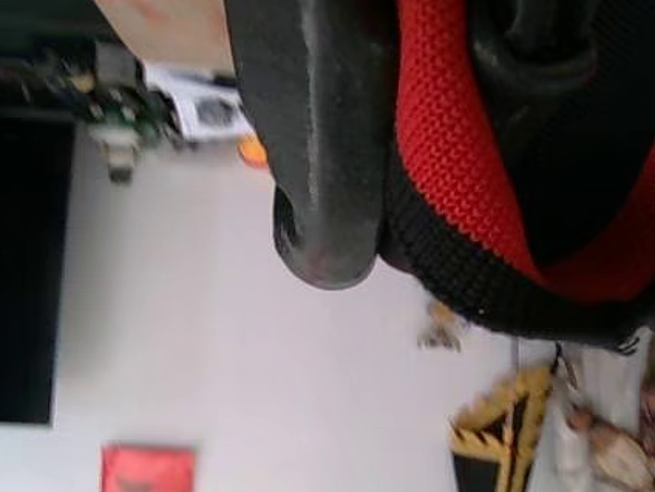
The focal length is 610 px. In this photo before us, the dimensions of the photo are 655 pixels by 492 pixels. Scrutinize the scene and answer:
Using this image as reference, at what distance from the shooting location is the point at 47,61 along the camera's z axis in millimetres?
1073

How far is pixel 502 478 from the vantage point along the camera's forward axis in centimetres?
132.4

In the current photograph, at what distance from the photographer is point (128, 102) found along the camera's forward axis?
117.7cm

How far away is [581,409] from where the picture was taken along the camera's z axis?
50.29 inches

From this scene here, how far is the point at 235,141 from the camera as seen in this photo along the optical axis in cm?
144.2

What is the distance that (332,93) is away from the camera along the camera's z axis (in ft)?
0.277

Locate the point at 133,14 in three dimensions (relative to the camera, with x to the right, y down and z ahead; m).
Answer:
(-0.194, -0.231, 0.657)

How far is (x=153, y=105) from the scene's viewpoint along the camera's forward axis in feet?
3.969

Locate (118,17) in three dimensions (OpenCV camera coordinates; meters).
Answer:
(-0.212, -0.231, 0.666)

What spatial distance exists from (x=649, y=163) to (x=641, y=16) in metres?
0.022

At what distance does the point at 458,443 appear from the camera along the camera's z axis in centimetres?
133.6

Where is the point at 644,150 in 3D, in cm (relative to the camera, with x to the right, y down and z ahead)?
(4.8, -1.5, 9.3)

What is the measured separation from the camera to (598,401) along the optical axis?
125.4cm
